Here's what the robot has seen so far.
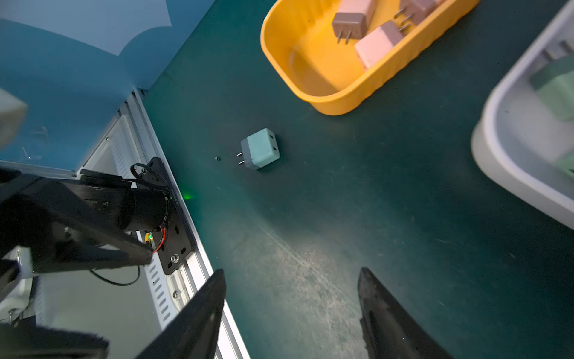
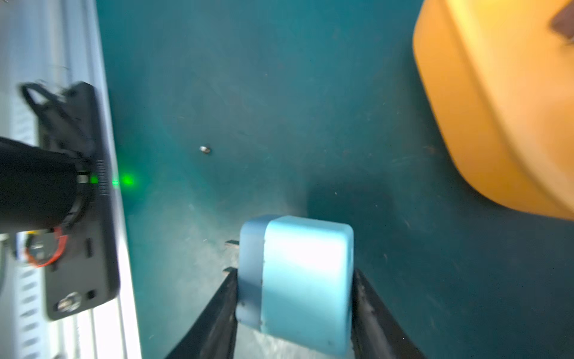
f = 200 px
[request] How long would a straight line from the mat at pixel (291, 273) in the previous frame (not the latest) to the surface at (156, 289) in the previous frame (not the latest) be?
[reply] They're about 25.0 centimetres apart.
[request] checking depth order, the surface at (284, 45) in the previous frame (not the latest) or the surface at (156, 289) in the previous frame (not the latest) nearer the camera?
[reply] I'd say the surface at (284, 45) in the previous frame (not the latest).
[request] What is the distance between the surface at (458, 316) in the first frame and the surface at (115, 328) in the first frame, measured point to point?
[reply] Best guess: 51.4 centimetres.
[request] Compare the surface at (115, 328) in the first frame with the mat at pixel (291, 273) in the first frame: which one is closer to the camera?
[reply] That would be the mat at pixel (291, 273) in the first frame.
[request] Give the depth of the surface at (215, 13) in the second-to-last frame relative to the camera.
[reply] I'd estimate 41.6 centimetres.
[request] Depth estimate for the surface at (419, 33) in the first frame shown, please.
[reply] The surface at (419, 33) in the first frame shown sits about 18.0 centimetres away.
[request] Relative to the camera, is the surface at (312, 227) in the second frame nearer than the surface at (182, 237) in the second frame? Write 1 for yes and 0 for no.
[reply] 1
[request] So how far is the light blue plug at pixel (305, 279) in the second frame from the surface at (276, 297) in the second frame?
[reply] Straight line: 1.3 centimetres.
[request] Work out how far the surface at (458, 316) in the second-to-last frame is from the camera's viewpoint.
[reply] Approximately 18.0 centimetres.
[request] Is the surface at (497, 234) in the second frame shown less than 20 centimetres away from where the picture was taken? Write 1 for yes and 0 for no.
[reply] 1
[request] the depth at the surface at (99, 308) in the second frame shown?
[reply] 17.5 centimetres.
